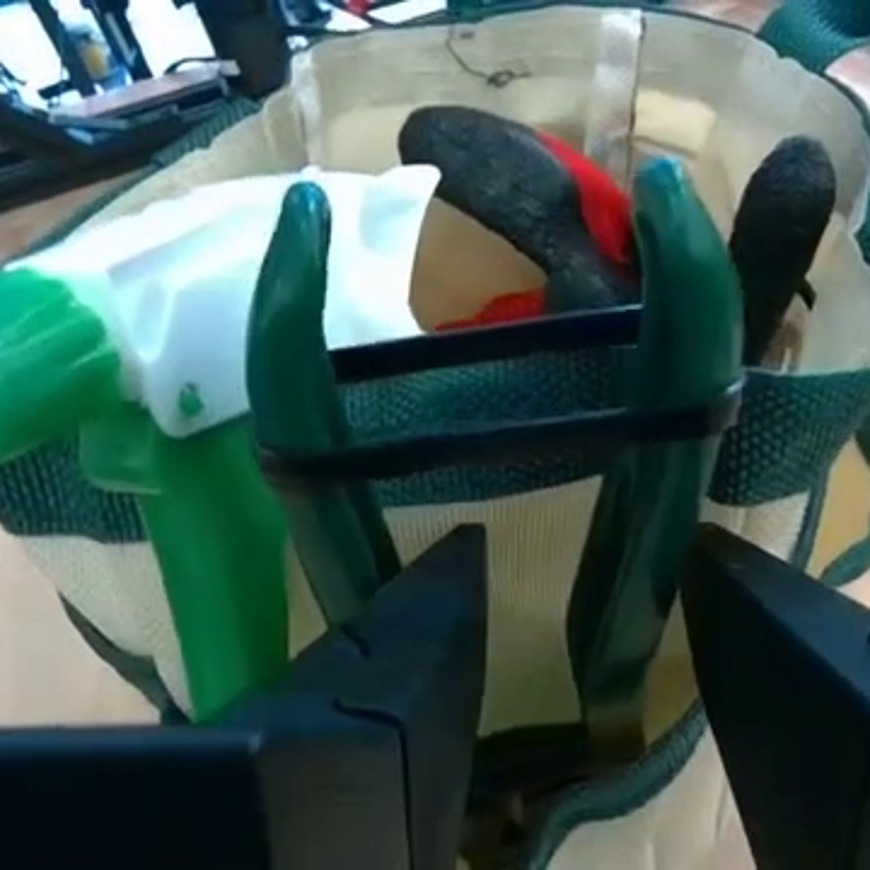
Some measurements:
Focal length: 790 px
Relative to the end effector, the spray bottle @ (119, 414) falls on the left.
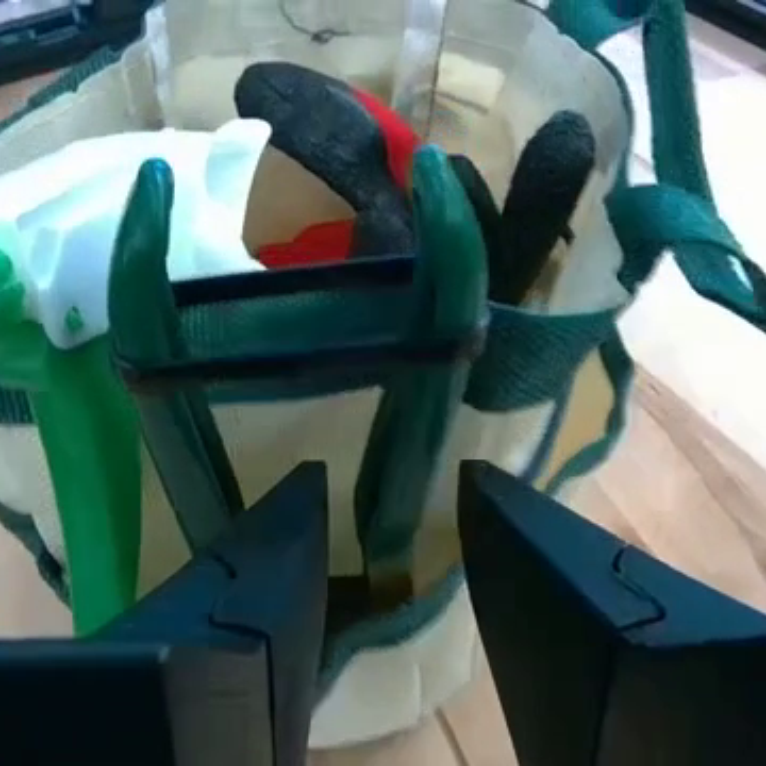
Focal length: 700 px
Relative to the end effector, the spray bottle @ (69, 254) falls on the left.
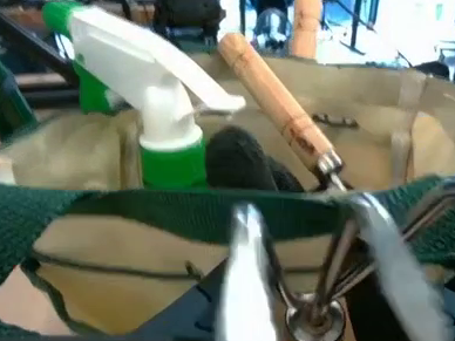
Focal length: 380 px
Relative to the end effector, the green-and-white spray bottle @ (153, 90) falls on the left.
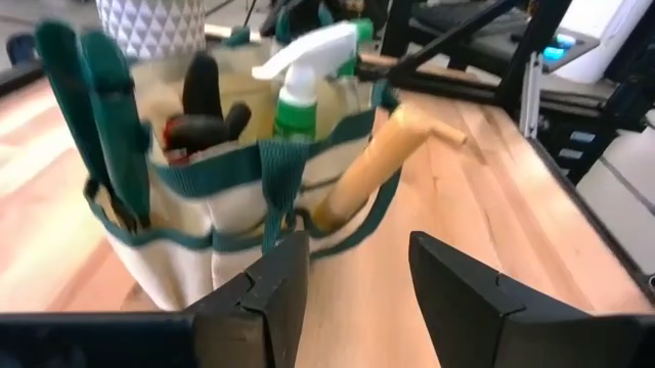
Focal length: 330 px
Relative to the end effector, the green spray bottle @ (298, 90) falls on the left.
